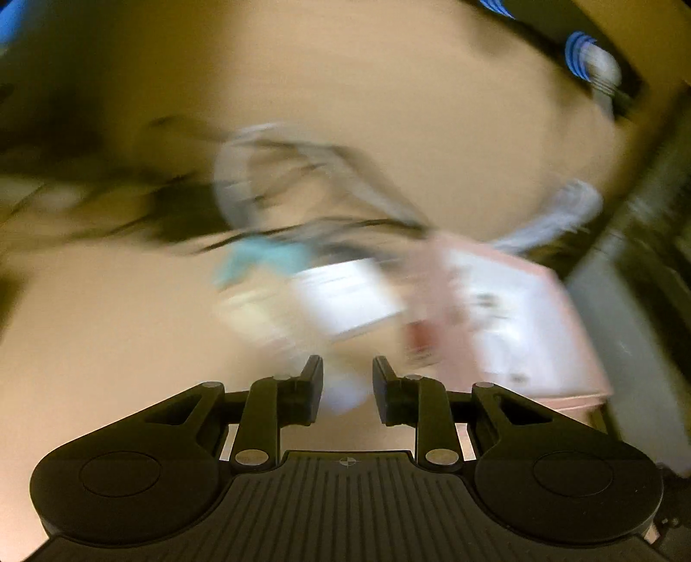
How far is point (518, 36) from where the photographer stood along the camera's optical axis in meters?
0.23

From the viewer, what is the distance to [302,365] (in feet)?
0.81

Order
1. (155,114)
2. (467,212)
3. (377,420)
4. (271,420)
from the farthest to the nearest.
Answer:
1. (467,212)
2. (155,114)
3. (377,420)
4. (271,420)

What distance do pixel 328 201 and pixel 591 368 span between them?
0.37 meters

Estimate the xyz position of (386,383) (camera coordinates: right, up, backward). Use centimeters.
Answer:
(1.2, -3.2, -10.3)

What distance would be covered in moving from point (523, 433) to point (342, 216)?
347mm

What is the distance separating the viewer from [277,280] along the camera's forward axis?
29.7 centimetres

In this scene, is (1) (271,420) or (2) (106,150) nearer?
(1) (271,420)

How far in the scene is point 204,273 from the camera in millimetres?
270

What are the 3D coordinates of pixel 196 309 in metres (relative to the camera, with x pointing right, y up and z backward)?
(-0.123, -0.020, -0.244)

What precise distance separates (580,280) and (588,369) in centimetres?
13.5

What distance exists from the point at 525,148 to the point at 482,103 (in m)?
0.09

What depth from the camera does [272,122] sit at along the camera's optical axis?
0.885 ft

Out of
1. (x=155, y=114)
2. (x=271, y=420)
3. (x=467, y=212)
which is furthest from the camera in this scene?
(x=467, y=212)

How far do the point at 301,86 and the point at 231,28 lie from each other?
0.09 metres

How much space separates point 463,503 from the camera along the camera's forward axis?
4.6cm

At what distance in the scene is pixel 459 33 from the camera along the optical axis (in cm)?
23.7

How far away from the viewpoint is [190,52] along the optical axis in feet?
0.73

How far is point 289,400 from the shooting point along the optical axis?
9.3cm

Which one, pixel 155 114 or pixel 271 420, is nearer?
pixel 271 420

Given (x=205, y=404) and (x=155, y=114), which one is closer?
(x=205, y=404)

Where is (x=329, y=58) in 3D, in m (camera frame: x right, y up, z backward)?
(-0.018, 0.213, -0.252)

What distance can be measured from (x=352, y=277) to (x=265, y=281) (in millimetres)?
79
